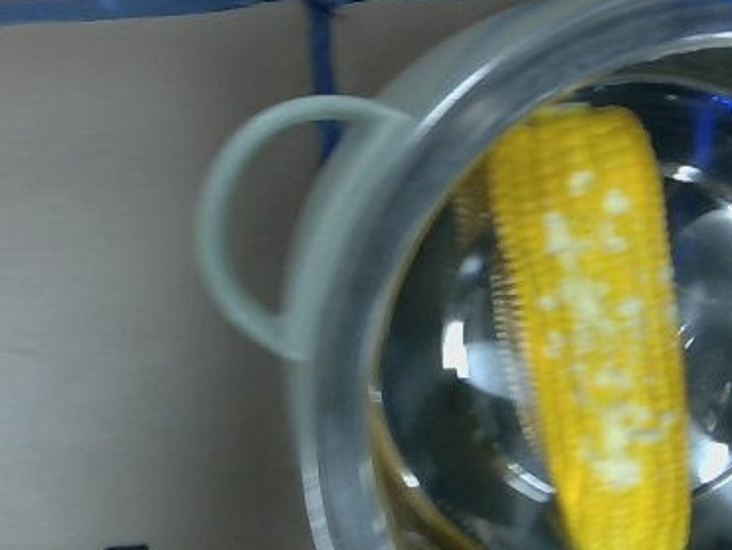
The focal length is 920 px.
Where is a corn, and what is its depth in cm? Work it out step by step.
Position in the image: (574, 177)
Edge pixels: (532, 382), (680, 355)
Apparent size = √((680 - 532)² + (382 - 355)²) = 150 px
True size ≈ 5.3 cm
Distance = focal length · true size / apparent size = 920 · 5.3 / 150 = 32.5 cm
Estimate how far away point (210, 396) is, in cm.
39.2
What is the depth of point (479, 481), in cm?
36.6
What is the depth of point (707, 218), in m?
0.361
